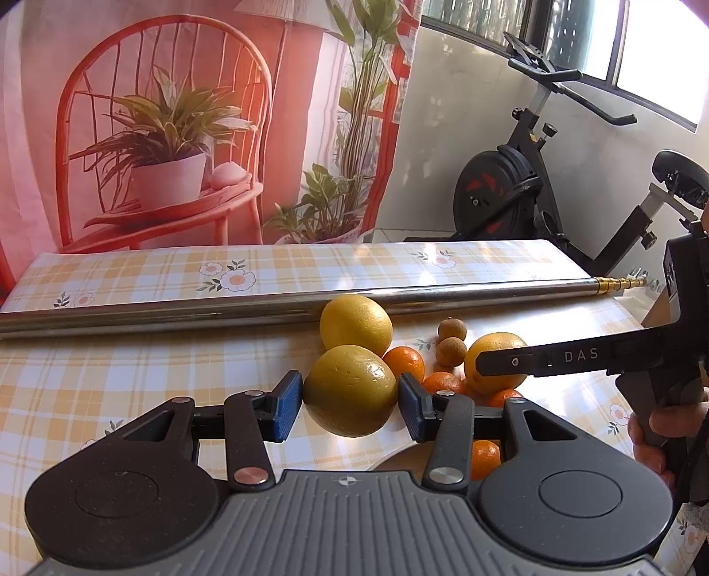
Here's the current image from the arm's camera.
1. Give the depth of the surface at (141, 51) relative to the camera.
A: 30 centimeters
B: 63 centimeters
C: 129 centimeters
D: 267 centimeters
A
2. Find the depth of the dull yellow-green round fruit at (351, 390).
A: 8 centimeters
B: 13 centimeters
B
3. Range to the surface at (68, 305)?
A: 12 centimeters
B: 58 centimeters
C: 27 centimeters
C
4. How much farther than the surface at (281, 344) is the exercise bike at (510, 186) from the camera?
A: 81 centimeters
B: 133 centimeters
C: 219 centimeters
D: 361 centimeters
A
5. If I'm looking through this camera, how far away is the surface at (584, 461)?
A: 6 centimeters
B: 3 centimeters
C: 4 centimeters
A
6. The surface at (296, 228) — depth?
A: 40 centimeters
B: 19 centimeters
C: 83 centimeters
C
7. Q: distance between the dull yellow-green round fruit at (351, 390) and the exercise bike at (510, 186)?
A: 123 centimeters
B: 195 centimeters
A
